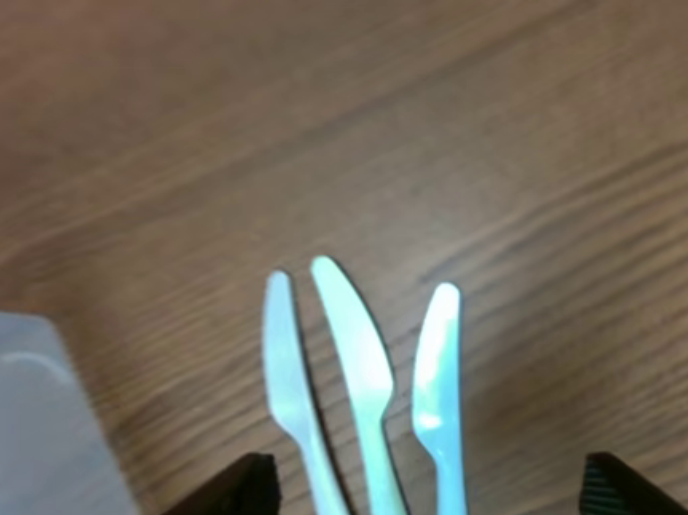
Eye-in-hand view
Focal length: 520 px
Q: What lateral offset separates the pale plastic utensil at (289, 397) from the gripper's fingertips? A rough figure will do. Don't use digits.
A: Left by six centimetres
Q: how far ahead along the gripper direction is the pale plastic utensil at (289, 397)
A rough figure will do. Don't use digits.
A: Thirteen centimetres
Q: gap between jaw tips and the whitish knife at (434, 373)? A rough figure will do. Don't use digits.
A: Fifteen centimetres
